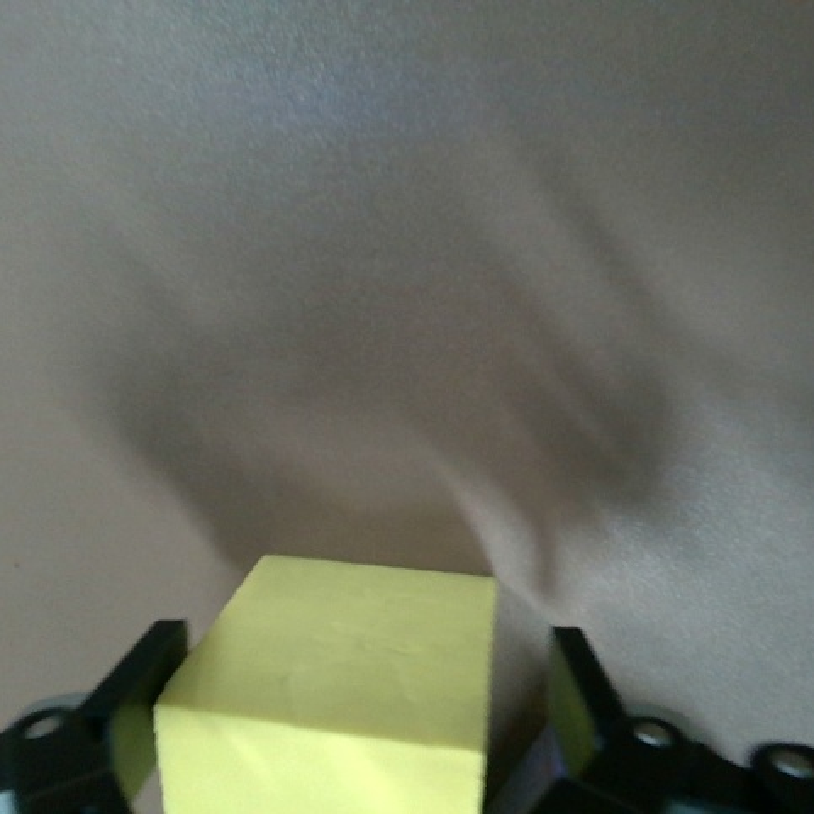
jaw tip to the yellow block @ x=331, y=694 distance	3.8cm
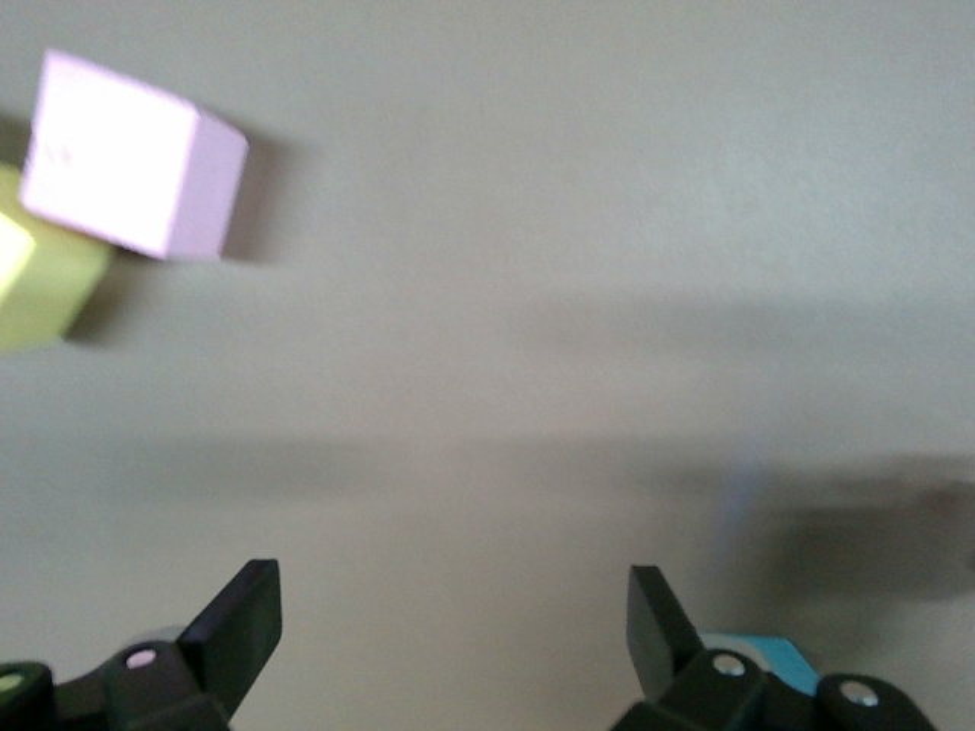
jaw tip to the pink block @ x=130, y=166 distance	21.9cm
